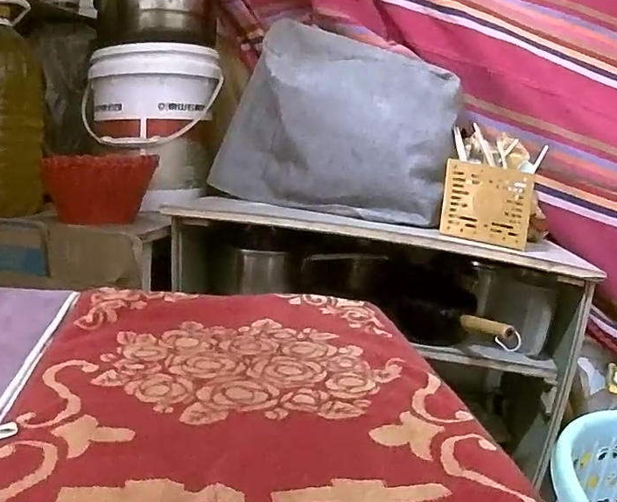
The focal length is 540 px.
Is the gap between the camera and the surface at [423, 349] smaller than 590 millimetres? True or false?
False.

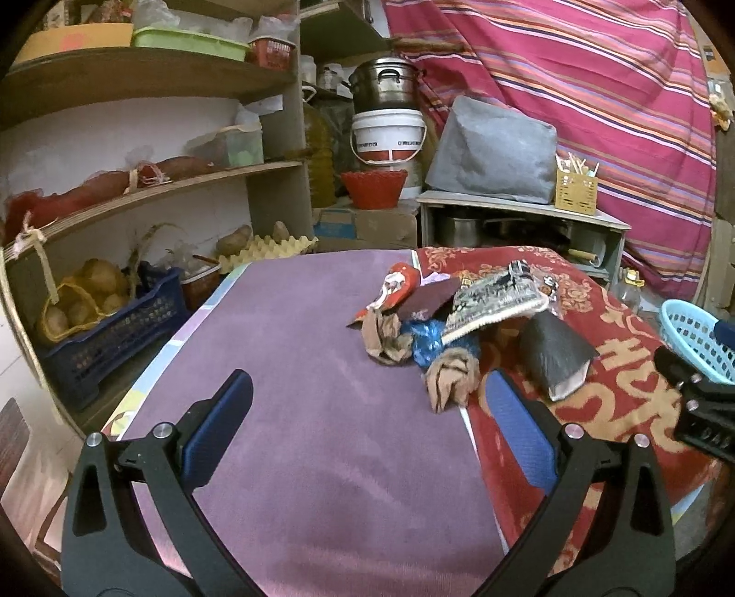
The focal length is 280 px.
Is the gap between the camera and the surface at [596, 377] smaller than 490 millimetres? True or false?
True.

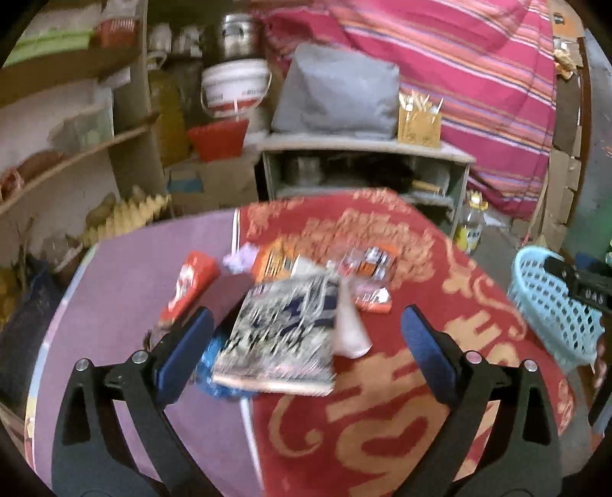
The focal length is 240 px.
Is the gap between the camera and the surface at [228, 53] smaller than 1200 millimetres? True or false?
True.

